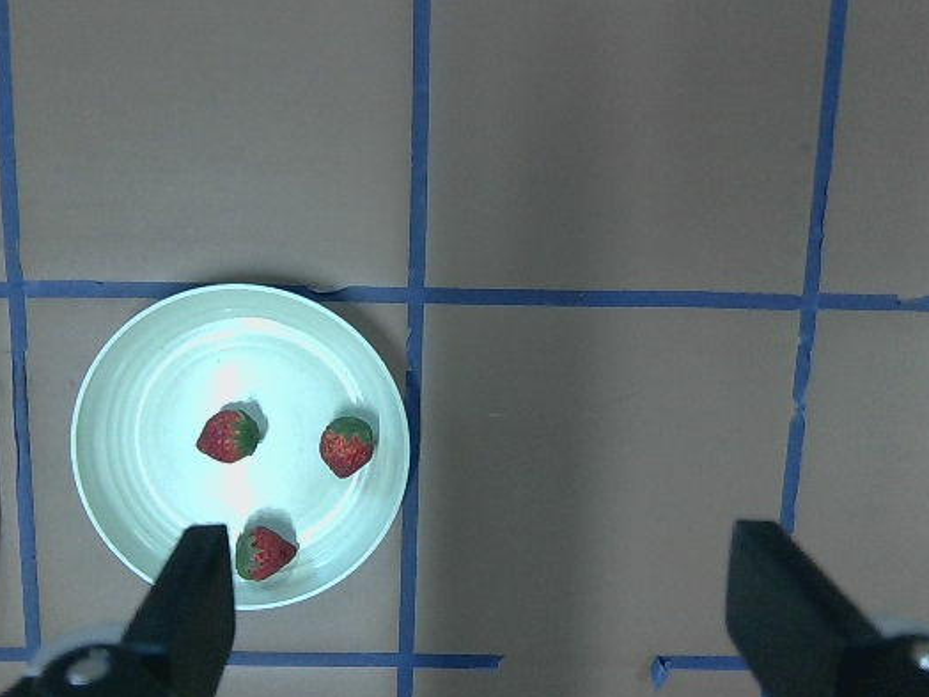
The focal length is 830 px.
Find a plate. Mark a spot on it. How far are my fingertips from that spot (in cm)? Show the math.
Where the fingertips would meet: pixel (478, 550), depth ≈ 15.9 cm
Plate: pixel (140, 442), depth ≈ 50.0 cm
Ahead = object depth - fingertip depth = 50.0 - 15.9 = 34.1 cm
Right of the fingertips ≈ -17.9 cm
Down from the fingertips ≈ 1.8 cm
Straight-line distance = sqrt(ahead^2 + right^2 + down^2) = sqrt(34.1^2 + (-17.9)^2 + 1.8^2) = 38.6 cm
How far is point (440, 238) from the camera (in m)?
0.49
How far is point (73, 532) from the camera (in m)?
0.52
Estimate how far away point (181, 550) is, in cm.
13.4
